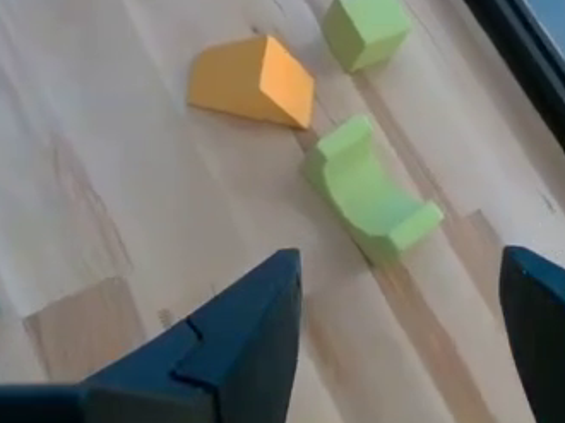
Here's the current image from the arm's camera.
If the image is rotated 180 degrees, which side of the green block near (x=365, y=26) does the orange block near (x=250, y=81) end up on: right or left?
Right
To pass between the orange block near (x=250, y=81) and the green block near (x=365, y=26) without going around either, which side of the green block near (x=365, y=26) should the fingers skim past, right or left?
Left
